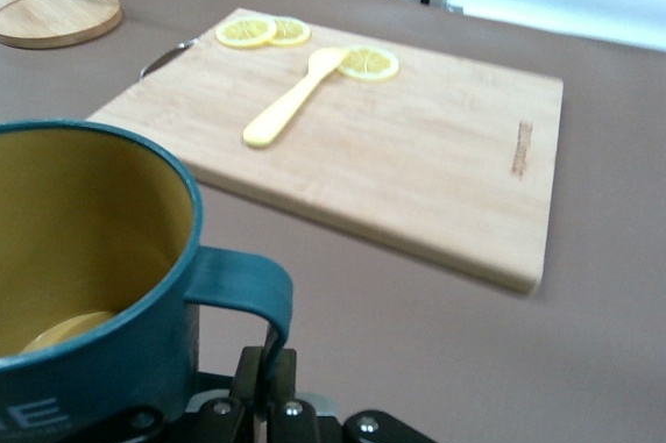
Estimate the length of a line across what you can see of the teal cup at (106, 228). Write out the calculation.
Physical size ≈ 7.7 cm
Edge pixels: (106, 126), (106, 415)
Size in pixels = 415 − 126 = 289 px
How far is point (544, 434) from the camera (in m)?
0.206
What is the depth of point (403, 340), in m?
0.238
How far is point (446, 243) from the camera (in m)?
0.266
